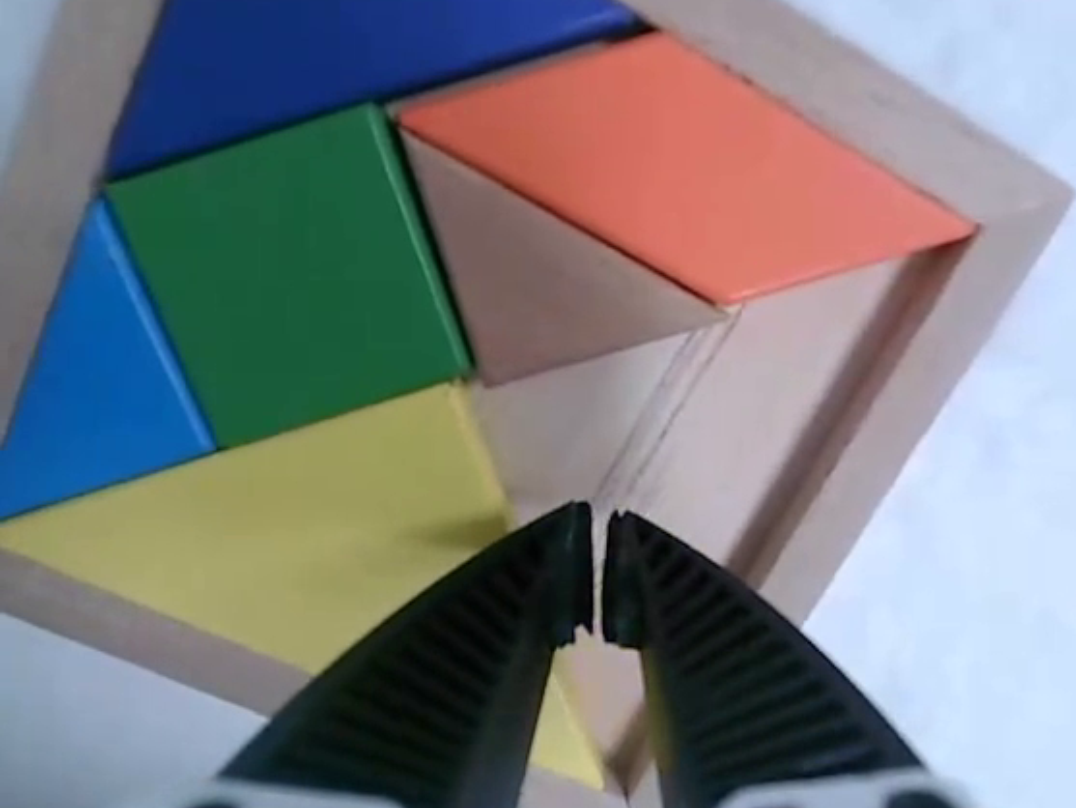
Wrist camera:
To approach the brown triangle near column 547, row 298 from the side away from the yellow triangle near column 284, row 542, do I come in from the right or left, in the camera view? Right
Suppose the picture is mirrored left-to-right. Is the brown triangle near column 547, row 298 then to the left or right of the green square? Left
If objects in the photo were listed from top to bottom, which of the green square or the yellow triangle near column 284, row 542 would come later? The yellow triangle
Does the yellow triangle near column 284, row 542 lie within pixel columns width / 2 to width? No
